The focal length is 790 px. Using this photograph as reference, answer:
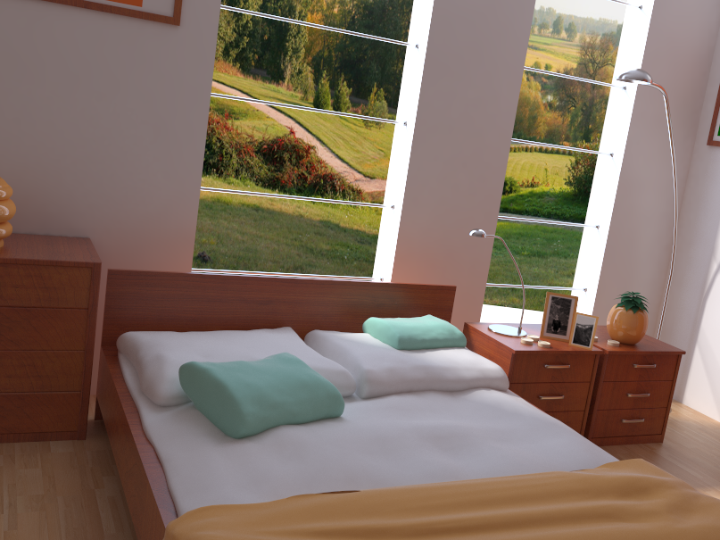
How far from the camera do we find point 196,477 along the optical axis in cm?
192

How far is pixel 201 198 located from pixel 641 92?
282 cm

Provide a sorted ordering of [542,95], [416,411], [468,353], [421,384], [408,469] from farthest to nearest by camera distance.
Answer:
[542,95], [468,353], [421,384], [416,411], [408,469]

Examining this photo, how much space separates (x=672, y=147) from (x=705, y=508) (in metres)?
2.11

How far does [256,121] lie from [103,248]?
2.44m

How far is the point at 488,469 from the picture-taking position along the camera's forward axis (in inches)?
85.9

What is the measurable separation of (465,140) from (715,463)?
5.74 feet

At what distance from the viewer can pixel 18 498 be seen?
2314mm

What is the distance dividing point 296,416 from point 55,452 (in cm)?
89

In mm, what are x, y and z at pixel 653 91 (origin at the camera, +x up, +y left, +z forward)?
(892, -1468, 3896)

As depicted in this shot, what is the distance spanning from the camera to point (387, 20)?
5377 millimetres

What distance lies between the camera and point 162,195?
3.05m

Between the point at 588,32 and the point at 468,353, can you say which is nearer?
the point at 468,353

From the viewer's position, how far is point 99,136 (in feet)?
9.56

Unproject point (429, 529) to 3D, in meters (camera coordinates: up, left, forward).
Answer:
(-0.58, -0.15, 1.77)

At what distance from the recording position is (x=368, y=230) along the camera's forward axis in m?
5.68

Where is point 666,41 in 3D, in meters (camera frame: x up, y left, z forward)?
(1.13, -1.52, 3.85)

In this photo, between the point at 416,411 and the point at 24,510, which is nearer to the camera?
the point at 24,510

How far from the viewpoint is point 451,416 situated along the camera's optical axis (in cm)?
260

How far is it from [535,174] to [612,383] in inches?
109

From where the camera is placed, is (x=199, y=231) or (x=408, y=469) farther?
(x=199, y=231)

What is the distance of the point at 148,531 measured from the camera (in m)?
1.90

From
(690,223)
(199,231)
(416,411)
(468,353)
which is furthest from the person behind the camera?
(199,231)
